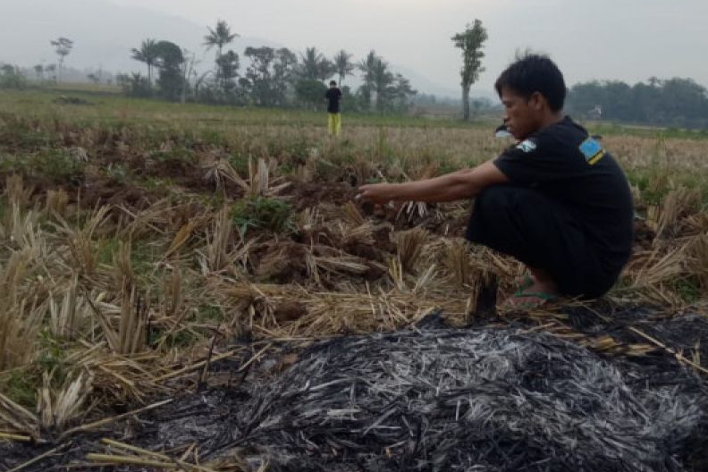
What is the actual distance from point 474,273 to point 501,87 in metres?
1.15

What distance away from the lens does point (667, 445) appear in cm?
225

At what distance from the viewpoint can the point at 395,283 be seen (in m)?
4.36

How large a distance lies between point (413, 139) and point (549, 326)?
1049cm

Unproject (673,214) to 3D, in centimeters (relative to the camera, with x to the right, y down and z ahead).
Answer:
(254, -17, 562)

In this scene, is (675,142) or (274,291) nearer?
(274,291)

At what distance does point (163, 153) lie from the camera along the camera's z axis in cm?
787

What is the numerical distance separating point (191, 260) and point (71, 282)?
3.45 ft

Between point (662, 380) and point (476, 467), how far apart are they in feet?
3.14

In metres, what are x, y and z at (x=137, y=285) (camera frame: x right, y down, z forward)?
(-1.11, 0.25, 3.89)

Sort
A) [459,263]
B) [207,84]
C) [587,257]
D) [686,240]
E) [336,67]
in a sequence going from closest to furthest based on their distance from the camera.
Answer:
[587,257]
[459,263]
[686,240]
[207,84]
[336,67]

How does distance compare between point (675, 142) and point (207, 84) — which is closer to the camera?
point (675, 142)

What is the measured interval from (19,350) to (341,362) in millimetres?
1261

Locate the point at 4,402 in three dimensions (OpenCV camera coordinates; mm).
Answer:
(-1214, 581, 2699)

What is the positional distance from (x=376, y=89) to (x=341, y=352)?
51691mm

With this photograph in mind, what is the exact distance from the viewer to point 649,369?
9.01 feet

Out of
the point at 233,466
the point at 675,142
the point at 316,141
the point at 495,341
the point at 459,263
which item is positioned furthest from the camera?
the point at 675,142

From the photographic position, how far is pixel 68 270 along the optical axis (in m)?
4.15

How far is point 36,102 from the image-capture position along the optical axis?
2413 cm

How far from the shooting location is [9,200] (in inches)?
237

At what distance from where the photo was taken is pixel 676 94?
64.4m

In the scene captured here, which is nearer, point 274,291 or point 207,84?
point 274,291

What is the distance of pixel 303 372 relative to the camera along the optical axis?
2779mm
